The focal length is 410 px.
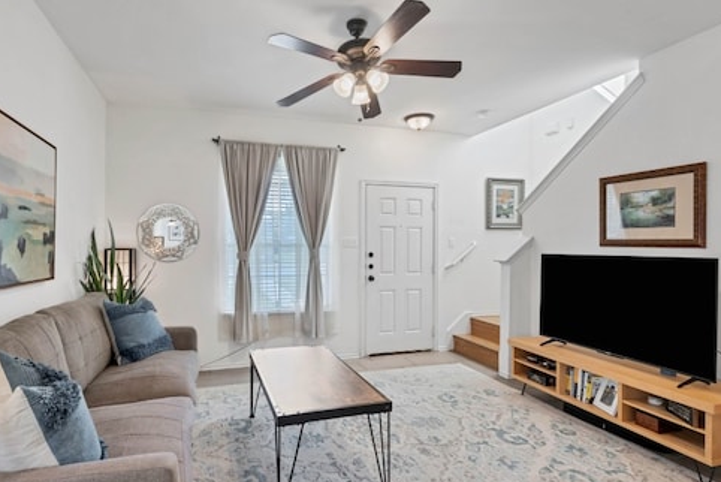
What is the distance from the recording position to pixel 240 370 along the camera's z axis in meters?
3.99

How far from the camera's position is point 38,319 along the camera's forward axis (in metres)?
1.83

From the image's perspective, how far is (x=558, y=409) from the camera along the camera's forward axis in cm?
322

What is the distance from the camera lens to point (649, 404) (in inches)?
103

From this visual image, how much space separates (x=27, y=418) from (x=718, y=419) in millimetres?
3088

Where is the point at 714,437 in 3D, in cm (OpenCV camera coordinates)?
(180, 102, 225)

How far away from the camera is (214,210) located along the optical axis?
4006mm

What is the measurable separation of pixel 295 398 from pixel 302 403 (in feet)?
0.24

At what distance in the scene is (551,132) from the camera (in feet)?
18.2

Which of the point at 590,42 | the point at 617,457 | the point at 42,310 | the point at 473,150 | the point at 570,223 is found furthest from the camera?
the point at 473,150

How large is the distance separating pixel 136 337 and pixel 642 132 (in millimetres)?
3813

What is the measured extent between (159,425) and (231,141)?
9.90ft

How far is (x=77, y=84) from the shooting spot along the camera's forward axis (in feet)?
9.50

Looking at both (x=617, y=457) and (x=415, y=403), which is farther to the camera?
(x=415, y=403)

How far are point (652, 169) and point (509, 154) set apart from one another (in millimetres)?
2436

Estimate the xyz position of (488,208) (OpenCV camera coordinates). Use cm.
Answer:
(156, -39, 530)

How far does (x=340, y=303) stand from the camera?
4490 millimetres

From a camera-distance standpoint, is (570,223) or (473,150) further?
(473,150)

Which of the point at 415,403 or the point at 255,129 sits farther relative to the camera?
the point at 255,129

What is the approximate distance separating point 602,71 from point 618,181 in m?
0.92

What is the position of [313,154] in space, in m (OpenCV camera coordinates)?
(-0.52, -0.90, 4.30)

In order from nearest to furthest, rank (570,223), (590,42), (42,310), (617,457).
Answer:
1. (42,310)
2. (617,457)
3. (590,42)
4. (570,223)

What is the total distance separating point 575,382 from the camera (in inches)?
121
